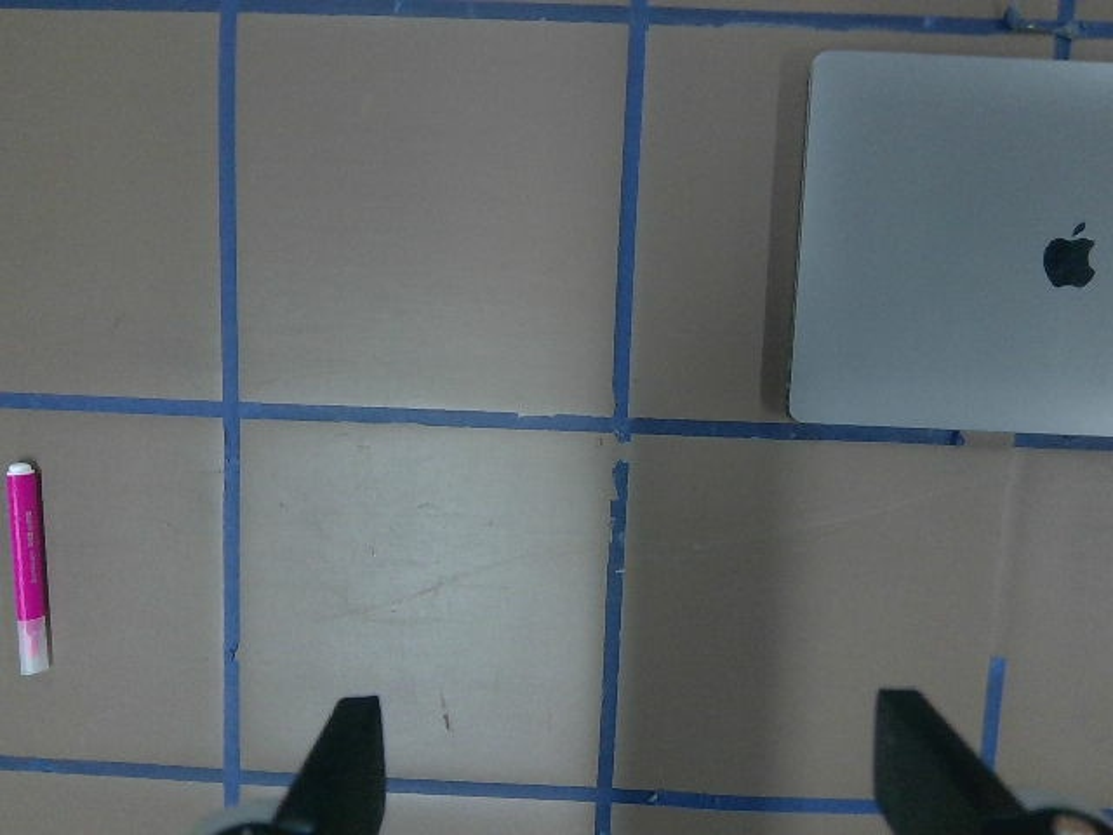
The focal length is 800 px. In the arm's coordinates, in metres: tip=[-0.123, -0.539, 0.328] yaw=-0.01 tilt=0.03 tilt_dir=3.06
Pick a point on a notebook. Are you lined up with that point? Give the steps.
Notebook: at (957, 265)
Going straight down, the gripper lands at: (596, 457)
Offset right in the image ≈ 0.209 m
Offset up in the image ≈ 0.112 m
Image right, in the arm's axes = (cos(yaw), sin(yaw)) = (cos(-0.01), sin(-0.01)) = (1.000, -0.010)
Image up, in the arm's axes = (-sin(yaw), cos(yaw)) = (0.010, 1.000)
Move = offset right * image right + offset up * image up = 0.209 * (1.000, -0.010) + 0.112 * (0.010, 1.000) = (0.210, 0.110) m
New position = tip + move = (-0.123, -0.539) + (0.210, 0.110) = (0.087, -0.429) m
Length of the move = sqrt(0.210^2 + 0.110^2) = 0.237 m
Lined up (within 0.02 m)? 0.237 >= 0.02, so no
